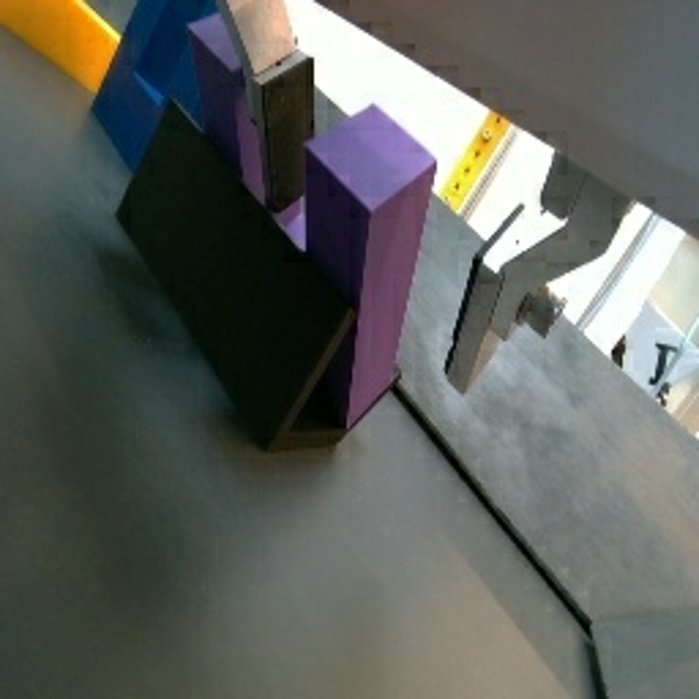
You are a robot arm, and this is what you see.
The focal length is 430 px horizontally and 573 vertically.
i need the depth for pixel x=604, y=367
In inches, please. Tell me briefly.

In this image, the depth of pixel x=604, y=367 is roughly 16.3in.

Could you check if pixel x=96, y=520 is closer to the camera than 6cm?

No

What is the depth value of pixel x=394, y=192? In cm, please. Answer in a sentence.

From where the picture was taken, pixel x=394, y=192 is about 12.4cm away.

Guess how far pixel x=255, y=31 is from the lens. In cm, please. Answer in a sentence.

From where the picture was taken, pixel x=255, y=31 is about 13.0cm away.

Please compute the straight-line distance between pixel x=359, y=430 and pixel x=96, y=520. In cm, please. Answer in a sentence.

The actual distance between pixel x=359, y=430 and pixel x=96, y=520 is close to 16.8cm.

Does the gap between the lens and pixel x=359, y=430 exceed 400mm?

No

